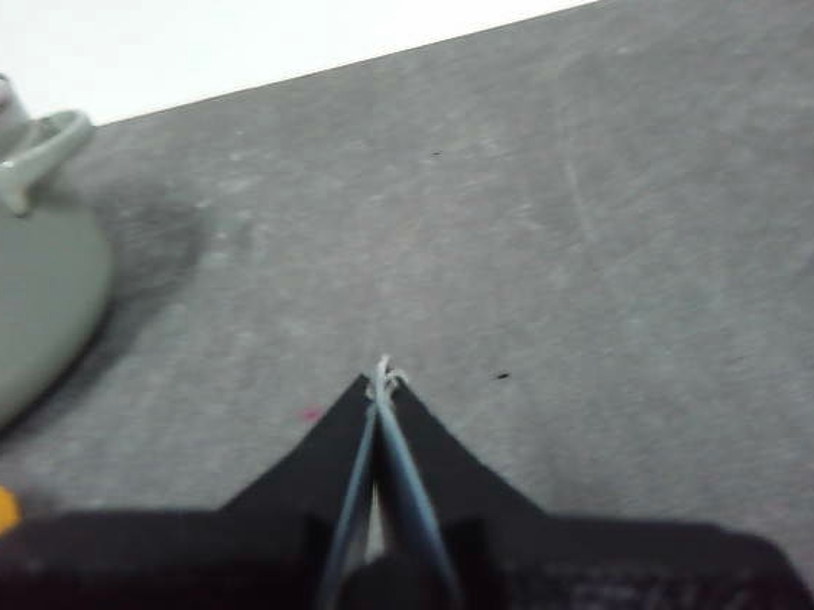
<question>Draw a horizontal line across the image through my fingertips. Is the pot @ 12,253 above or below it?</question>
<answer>above</answer>
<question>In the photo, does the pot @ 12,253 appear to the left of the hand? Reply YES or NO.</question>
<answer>YES</answer>
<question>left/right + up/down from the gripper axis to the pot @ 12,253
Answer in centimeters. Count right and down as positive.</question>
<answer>[-17.6, 3.6]</answer>
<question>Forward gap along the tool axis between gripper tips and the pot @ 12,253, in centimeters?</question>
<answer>18.6</answer>
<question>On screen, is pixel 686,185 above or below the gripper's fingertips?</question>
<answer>above</answer>
